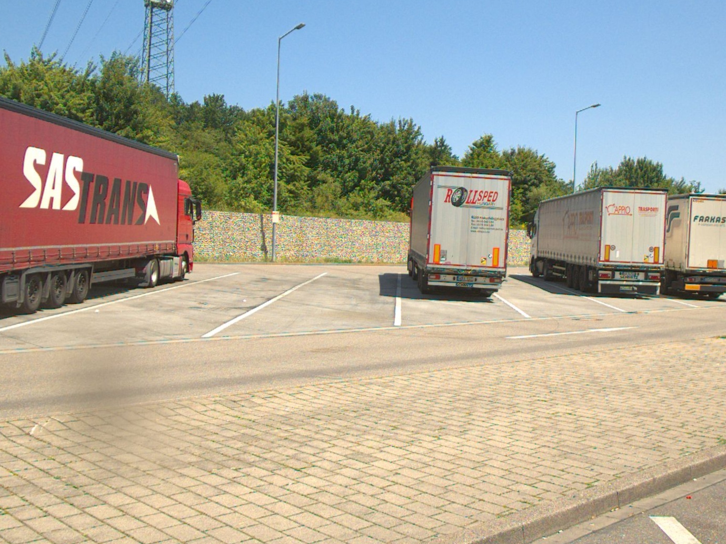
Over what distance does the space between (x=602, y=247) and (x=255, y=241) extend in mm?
21201

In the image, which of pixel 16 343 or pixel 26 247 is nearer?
pixel 16 343

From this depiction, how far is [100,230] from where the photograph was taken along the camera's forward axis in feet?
70.7

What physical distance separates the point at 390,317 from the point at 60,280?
24.8 feet

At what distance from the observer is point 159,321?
17888 mm

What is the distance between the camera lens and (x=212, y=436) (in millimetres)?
6435

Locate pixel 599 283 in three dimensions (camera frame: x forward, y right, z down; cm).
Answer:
(3178, 897, 41)

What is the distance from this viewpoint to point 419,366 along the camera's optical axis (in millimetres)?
11479

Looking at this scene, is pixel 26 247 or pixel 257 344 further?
pixel 26 247

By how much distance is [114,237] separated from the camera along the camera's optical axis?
73.9 ft

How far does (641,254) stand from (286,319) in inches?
687

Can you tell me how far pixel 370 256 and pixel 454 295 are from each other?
2553 cm

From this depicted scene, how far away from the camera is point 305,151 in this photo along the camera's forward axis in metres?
56.3

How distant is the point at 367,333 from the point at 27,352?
20.6ft

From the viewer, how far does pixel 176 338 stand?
15457 mm

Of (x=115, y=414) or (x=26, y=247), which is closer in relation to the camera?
(x=115, y=414)

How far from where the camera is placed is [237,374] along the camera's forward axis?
10.6m

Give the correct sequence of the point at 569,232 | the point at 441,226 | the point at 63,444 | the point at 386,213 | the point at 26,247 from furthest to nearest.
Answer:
1. the point at 386,213
2. the point at 569,232
3. the point at 441,226
4. the point at 26,247
5. the point at 63,444

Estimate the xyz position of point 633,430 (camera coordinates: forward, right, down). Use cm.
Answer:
(704, 227, 127)

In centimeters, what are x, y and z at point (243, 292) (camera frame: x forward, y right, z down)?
(2637, -366, 60)

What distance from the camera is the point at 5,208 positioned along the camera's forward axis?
16.4m

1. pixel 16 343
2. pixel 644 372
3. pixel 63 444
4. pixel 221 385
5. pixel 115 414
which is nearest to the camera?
pixel 63 444

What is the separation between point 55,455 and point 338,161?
51.1 metres
